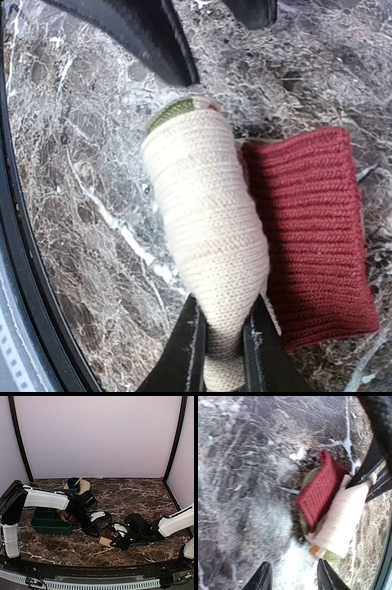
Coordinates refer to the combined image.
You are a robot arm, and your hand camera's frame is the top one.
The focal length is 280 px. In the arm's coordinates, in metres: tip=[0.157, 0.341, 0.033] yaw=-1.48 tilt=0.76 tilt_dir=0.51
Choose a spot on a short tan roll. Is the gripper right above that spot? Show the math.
Short tan roll: pixel (204, 219)
Where the gripper would land: (225, 295)
Gap right in the image ≈ -0.001 m
Gap up in the image ≈ 0.022 m
Image right, in the arm's axes = (cos(yaw), sin(yaw)) = (cos(-1.48), sin(-1.48)) = (0.091, -0.996)
Image up, in the arm's axes = (-sin(yaw), cos(yaw)) = (0.996, 0.091)
Move = gap right · image right + gap up · image up = -0.001 · (0.091, -0.996) + 0.022 · (0.996, 0.091) = (0.022, 0.003) m
Target = tip + move = (0.157, 0.341) + (0.022, 0.003) = (0.179, 0.344) m
Distance to move = √(0.022² + 0.003²) = 0.022 m
Lined up (within 0.02 m)? 0.022 ≥ 0.02, so no
